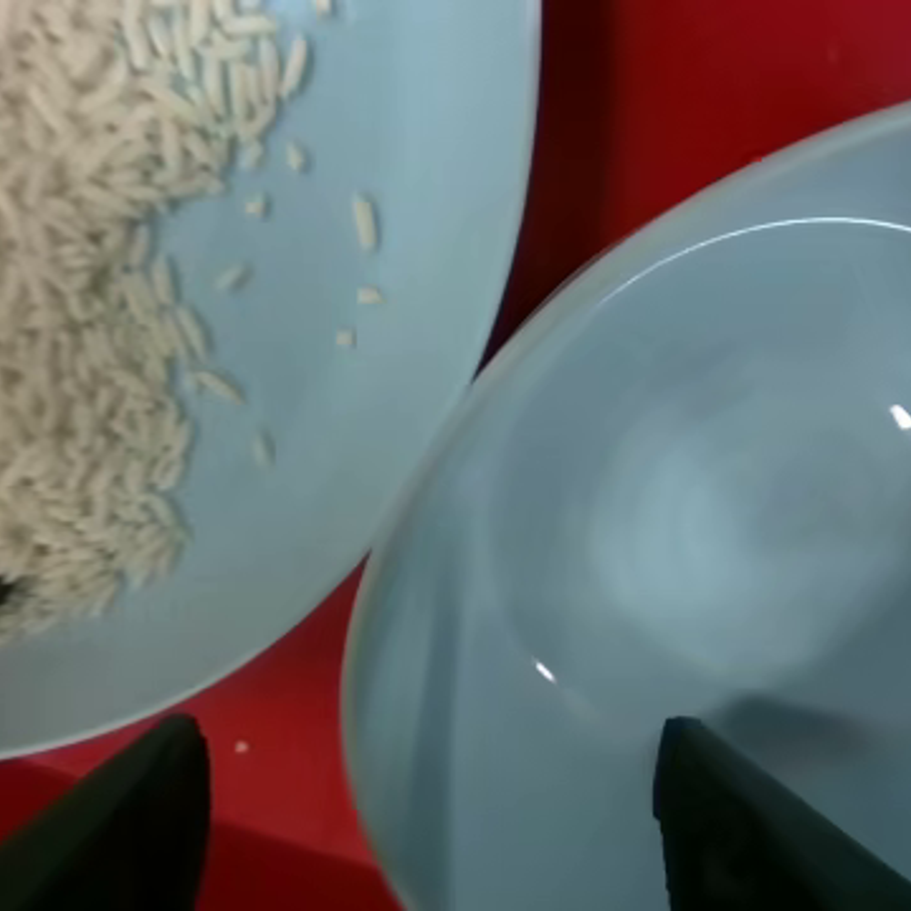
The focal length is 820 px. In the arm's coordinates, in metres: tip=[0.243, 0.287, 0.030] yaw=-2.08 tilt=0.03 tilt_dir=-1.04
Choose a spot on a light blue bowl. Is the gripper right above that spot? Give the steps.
Light blue bowl: at (818, 507)
Going straight down, the gripper lands at: (426, 568)
Error right in the image ≈ 0.059 m
Error up in the image ≈ 0.013 m
Image right, in the arm's axes = (cos(yaw), sin(yaw)) = (cos(-2.08), sin(-2.08)) = (-0.487, -0.873)
Image up, in the arm's axes = (-sin(yaw), cos(yaw)) = (0.873, -0.487)
Move = error right × image right + error up × image up = 0.059 × (-0.487, -0.873) + 0.013 × (0.873, -0.487) = (-0.017, -0.058) m
Goal = tip + move = (0.243, 0.287) + (-0.017, -0.058) = (0.226, 0.229) m
Distance to move = √((-0.017)² + (-0.058)²) = 0.060 m
Lined up (within 0.02 m)? 0.060 ≥ 0.02, so no
